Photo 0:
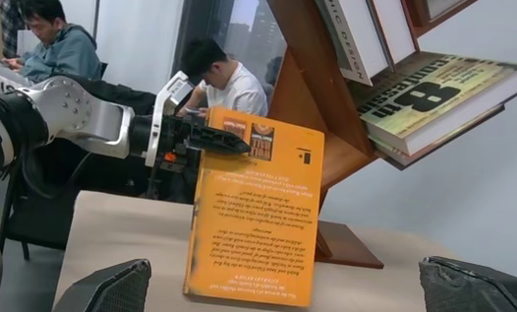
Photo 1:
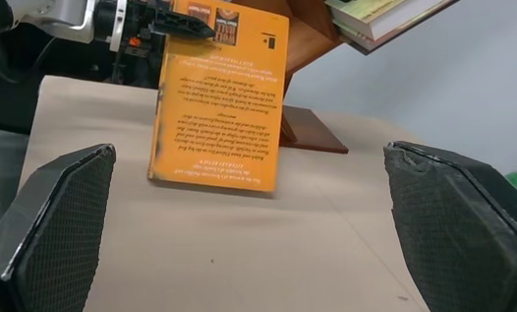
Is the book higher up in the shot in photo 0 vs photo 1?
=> no
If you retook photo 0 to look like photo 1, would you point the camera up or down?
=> down
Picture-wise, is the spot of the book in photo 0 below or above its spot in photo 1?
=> below
